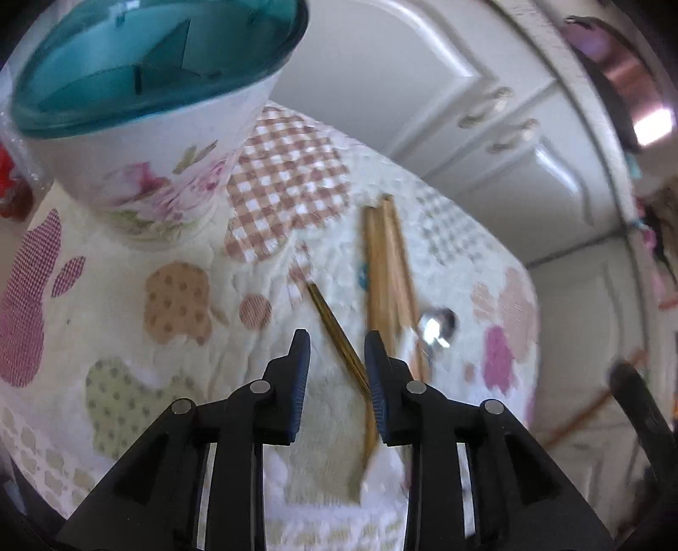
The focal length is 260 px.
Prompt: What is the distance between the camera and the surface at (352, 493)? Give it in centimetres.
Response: It's about 13.9 cm away.

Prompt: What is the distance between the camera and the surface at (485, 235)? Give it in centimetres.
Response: It's about 28.8 cm away.

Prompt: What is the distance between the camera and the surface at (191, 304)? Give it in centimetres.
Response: It's about 13.4 cm away.

